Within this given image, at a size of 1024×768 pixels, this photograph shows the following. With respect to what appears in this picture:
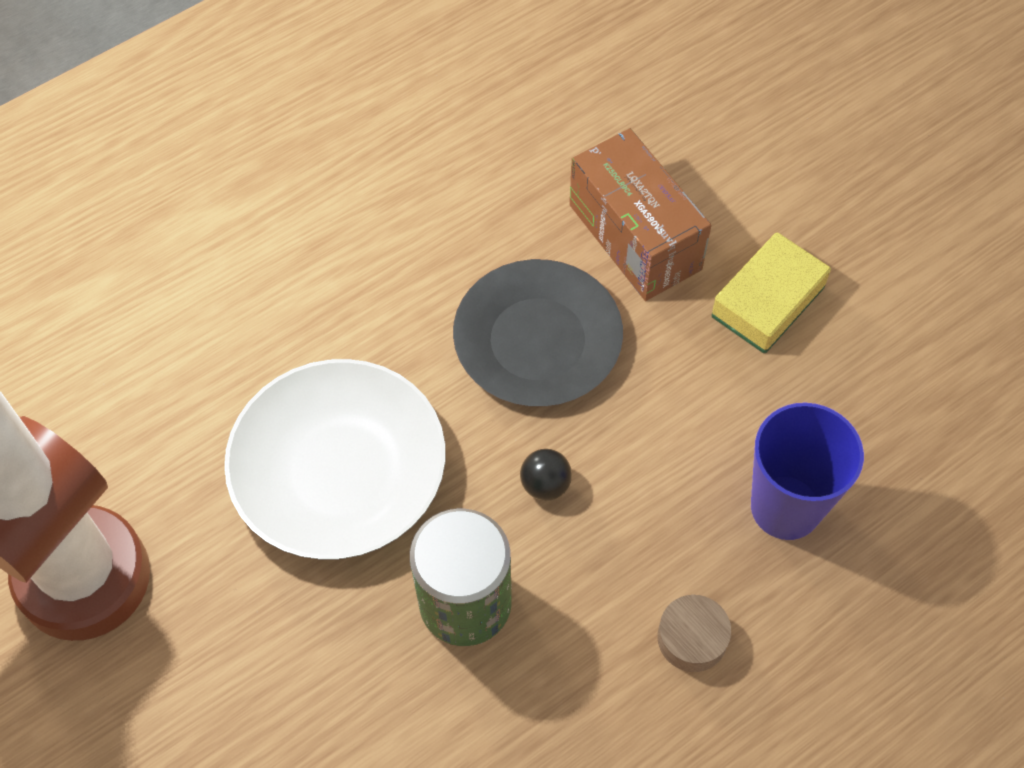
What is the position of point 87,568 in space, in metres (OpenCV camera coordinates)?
(-0.321, 0.140, 1.067)

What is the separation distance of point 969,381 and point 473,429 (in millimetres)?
431

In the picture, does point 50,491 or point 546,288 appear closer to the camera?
point 50,491

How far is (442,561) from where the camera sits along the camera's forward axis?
1.029m

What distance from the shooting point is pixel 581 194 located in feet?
4.162

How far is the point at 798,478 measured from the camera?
1.171 metres

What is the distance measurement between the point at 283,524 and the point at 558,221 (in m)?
0.382

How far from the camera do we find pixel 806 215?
1.303m

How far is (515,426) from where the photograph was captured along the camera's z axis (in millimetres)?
1203

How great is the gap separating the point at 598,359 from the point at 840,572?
0.885ft

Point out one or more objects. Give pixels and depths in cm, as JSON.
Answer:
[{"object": "box", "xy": [638, 214], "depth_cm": 121.6}, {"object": "sponge", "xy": [770, 292], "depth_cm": 122.5}]

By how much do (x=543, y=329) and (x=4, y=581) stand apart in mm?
496

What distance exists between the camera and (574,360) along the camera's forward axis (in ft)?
4.029

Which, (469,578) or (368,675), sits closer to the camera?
(469,578)

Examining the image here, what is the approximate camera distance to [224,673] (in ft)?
3.620

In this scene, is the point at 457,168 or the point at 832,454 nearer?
the point at 832,454

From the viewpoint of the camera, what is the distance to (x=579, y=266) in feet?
4.195

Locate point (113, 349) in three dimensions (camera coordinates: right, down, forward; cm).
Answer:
(-35.1, -3.0, 124.2)
